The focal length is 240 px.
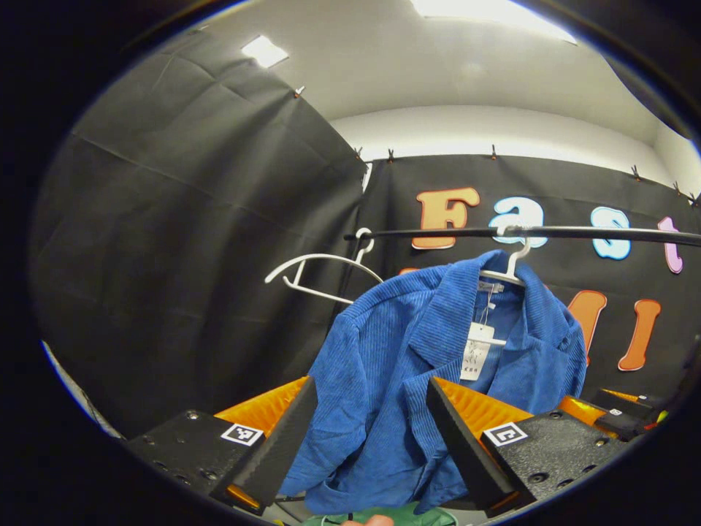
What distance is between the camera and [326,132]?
887 millimetres

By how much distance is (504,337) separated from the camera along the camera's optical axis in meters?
0.26

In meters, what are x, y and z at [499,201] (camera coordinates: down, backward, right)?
(-0.275, -0.743, 0.573)

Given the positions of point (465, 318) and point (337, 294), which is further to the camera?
point (337, 294)

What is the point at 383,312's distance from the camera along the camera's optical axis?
259mm

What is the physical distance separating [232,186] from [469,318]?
70.2cm

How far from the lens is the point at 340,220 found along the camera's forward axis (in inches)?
39.94

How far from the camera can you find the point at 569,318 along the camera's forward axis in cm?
22.1

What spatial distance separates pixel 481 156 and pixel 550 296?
92.3 centimetres

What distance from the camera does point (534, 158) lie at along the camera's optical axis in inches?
27.65

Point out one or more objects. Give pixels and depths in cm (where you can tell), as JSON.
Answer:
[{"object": "blue ribbed corduroy jacket", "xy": [413, 380], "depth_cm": 21.1}, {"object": "white paper tag", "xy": [476, 353], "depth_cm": 26.1}, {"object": "white plastic hanger", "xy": [511, 266]}, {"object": "black horizontal rail", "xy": [551, 233], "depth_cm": 22.3}]

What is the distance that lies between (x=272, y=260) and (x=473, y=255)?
702 mm

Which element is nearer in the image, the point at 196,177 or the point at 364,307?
the point at 364,307

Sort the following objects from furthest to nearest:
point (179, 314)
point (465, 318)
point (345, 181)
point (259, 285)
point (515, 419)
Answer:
point (345, 181)
point (259, 285)
point (179, 314)
point (465, 318)
point (515, 419)

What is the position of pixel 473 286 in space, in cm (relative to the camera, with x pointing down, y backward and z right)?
(2.9, -22.3, 13.1)

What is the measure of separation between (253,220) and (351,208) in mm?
515

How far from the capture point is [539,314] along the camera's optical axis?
21.6cm

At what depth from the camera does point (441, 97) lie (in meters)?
1.47
